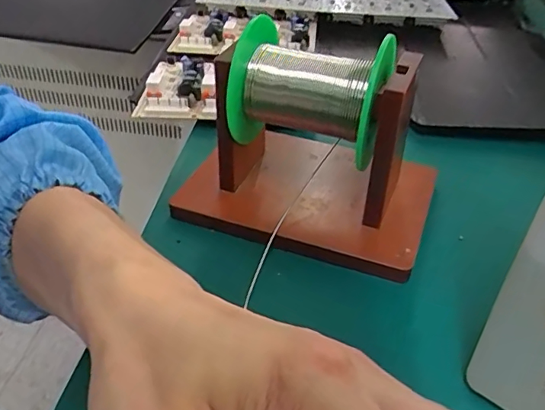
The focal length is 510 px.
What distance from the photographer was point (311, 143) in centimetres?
34.5

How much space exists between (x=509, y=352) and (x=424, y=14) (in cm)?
41.2

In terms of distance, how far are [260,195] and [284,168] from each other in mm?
30

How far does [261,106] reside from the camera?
278 mm

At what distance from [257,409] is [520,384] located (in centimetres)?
11.8

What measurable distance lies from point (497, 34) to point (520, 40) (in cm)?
6.1

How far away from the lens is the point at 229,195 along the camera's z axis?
305 millimetres

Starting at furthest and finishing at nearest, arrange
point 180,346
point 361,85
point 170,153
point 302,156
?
point 170,153, point 302,156, point 361,85, point 180,346

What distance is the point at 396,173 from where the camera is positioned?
31.9cm

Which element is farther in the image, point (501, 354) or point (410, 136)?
point (410, 136)

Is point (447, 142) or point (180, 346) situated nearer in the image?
point (180, 346)

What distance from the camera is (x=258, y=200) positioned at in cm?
30.4

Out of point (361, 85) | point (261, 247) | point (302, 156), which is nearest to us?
point (361, 85)

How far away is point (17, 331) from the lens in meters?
1.111

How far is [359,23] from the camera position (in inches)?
20.96

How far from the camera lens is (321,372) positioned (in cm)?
12.6

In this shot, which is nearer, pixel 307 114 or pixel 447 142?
pixel 307 114

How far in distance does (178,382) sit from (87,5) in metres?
0.824

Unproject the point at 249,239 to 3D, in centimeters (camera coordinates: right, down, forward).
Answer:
(-1.3, 1.9, 28.5)

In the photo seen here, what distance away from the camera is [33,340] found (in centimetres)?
108.7

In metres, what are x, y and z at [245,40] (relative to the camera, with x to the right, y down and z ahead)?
(-0.014, -0.083, 0.260)

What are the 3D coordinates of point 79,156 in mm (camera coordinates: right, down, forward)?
(-97, -24, 260)

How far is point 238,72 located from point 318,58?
42 millimetres
